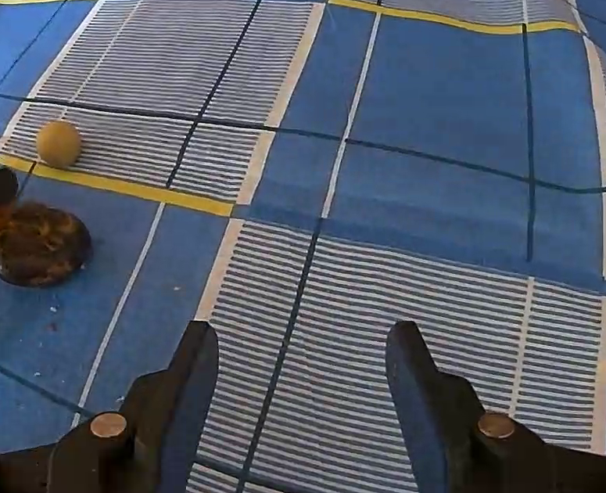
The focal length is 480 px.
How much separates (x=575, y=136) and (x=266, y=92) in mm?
165

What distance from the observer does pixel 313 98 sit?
243mm

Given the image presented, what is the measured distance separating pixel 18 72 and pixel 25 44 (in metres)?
0.034

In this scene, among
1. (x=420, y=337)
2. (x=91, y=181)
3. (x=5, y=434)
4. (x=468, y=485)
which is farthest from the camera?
(x=91, y=181)

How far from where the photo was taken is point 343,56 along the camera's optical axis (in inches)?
10.02

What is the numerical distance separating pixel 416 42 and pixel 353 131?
78 mm

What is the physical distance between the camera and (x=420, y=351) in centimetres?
10.8

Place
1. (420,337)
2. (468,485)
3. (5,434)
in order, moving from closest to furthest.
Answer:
(468,485) < (420,337) < (5,434)

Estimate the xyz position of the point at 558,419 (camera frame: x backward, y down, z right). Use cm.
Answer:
(-16.4, 7.1, 10.1)

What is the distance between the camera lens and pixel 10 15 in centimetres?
32.3

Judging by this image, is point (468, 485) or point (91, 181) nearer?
point (468, 485)

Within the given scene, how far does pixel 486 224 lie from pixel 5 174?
0.233 metres

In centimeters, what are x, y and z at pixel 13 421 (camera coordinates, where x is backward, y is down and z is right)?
(-18.2, 8.3, -13.2)

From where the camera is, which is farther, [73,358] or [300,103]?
[300,103]

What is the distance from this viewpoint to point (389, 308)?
0.630ft

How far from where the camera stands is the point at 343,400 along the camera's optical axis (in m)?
0.178

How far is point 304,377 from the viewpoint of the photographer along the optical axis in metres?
0.184

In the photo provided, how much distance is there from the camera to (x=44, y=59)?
288 millimetres

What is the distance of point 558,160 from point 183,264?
0.187 m

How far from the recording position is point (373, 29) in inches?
10.35

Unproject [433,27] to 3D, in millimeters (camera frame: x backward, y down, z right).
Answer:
(-260, -130, 79)

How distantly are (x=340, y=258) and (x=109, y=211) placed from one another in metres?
0.117

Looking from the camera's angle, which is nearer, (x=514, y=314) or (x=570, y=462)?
(x=570, y=462)
